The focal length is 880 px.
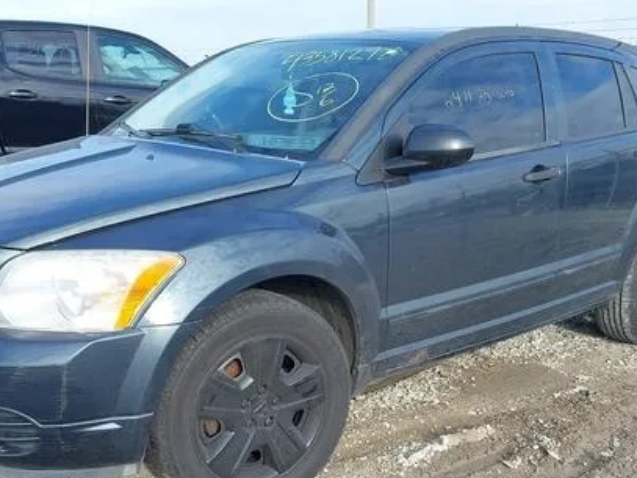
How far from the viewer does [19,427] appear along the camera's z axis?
2660 mm

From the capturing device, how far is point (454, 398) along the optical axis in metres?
4.27

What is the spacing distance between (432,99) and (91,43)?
19.2 ft

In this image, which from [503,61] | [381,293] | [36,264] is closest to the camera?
[36,264]

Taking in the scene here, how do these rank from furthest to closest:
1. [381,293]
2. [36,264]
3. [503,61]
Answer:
[503,61] → [381,293] → [36,264]

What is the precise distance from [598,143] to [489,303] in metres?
1.13

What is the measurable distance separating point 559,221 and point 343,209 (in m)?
1.38

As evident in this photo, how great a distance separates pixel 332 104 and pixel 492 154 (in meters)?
0.77

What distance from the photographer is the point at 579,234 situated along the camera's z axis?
171 inches

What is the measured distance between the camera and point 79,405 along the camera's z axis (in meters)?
2.65

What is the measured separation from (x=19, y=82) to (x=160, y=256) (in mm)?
6265

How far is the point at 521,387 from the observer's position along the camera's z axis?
176 inches

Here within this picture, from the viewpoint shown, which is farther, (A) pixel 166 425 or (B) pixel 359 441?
(B) pixel 359 441

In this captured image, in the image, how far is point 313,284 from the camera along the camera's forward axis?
10.6 feet

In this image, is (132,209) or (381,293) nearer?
(132,209)

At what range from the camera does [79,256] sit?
8.85ft

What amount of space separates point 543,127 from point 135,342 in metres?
2.34

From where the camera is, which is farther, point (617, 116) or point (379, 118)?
point (617, 116)

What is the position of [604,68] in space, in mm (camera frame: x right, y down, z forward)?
(1485, -882, 4729)

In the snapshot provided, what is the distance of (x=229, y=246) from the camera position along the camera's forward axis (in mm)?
2895

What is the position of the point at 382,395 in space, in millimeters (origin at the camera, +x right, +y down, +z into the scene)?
(311, 760, 4277)

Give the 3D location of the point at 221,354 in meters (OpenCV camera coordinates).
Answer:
(-0.32, 0.38, 2.89)

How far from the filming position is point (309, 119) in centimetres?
358
